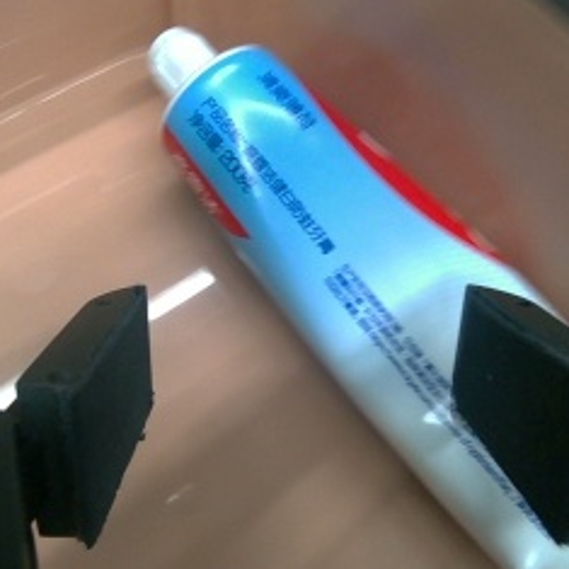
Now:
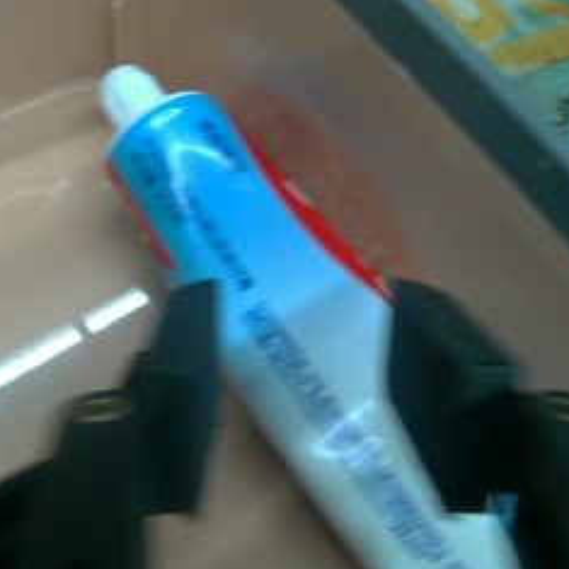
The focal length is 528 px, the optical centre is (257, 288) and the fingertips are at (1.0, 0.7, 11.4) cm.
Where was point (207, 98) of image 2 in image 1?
[261, 51]
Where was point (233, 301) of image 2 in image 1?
[314, 267]
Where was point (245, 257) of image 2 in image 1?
[321, 219]
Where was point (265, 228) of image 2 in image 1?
[341, 187]
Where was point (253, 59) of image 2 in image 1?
[325, 3]
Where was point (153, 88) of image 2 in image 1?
[204, 48]
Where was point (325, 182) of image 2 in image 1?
[407, 130]
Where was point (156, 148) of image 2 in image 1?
[216, 108]
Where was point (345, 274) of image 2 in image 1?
[435, 230]
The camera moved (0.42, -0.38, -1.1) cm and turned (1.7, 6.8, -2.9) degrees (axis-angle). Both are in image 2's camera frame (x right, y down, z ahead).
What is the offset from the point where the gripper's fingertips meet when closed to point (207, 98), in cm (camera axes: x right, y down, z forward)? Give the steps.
In image 1: (261, 51)
Lens distortion: small
Corrected for the turn = (261, 51) rotated by (-1.7, -6.8, 2.9) degrees = (210, 67)
Parallax in y = 67 − 98 = -31 px
Pixels from centre = 67 − 288 = -221 px
Depth = (focal length × move down − pixels from centre × move ahead) ÷ parallax = (528 × (-0.38) − (-221) × (-1.1)) ÷ (-31) = (-200.64 − 243.1) ÷ (-31) = -443.74 ÷ (-31) = 14.3 cm
Right of the camera = (x − centre x) × depth ÷ focal length = (207 − 257) × 14.3 ÷ 528 = -1.4 cm
Down from the camera = (y − centre y) × depth ÷ focal length = (98 − 288) × 14.3 ÷ 528 = -5.1 cm
From the fingertips = (right, down, depth) − fingertips = (-1.4, -5.1, 14.3) − (1.0, 0.7, 11.4) = (-2.4, -5.8, 2.9) cm
Would the fingertips close on that exact spot? no
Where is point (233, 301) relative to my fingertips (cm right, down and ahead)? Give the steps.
In image 1: (314, 267)
Lens distortion: small
Corrected for the turn = (314, 267) rotated by (-1.7, -6.8, 2.9) degrees = (252, 284)
Parallax in x = 252 − 233 = 19 px
Pixels from centre = 252 − 257 = -5 px
Depth = (focal length × move right − pixels from centre × move ahead) ÷ parallax = (528 × 0.42 − (-5) × (-1.1)) ÷ 19 = (221.76 − 5.5) ÷ 19 = 216.26 ÷ 19 = 11.4 cm
Right of the camera = (x − centre x) × depth ÷ focal length = (233 − 257) × 11.4 ÷ 528 = -0.5 cm
Down from the camera = (y − centre y) × depth ÷ focal length = (301 − 288) × 11.4 ÷ 528 = 0.3 cm
From the fingertips = (right, down, depth) − fingertips = (-0.5, 0.3, 11.4) − (1.0, 0.7, 11.4) = (-1.5, -0.4, 0.0) cm
Would the fingertips close on that exact spot? yes
